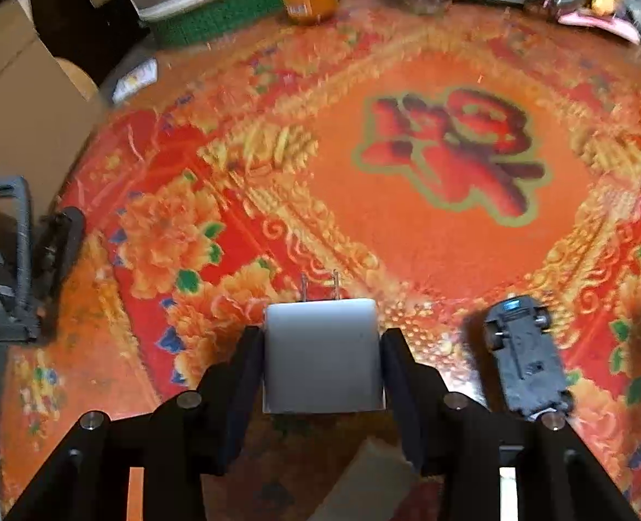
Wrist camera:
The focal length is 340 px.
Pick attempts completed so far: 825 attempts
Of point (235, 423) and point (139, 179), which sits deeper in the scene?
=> Point (139, 179)
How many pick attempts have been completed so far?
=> So far, 825 pick attempts have been completed.
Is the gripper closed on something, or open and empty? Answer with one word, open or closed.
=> Closed
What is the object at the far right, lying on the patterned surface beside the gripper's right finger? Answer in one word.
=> Car
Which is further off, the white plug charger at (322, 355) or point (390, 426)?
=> Point (390, 426)
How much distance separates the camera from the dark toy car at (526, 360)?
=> 4.5 inches
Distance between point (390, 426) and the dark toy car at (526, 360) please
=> 2.6 inches
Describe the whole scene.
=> A black two-fingered gripper holds a white plug charger with its metal prongs pointing away from the camera. Beneath it is a shiny red and orange surface with flowers, gold patterns and a large dark red character. A small dark toy car lies to the right, with a cardboard box and a black object at the left and more items along the far edge.
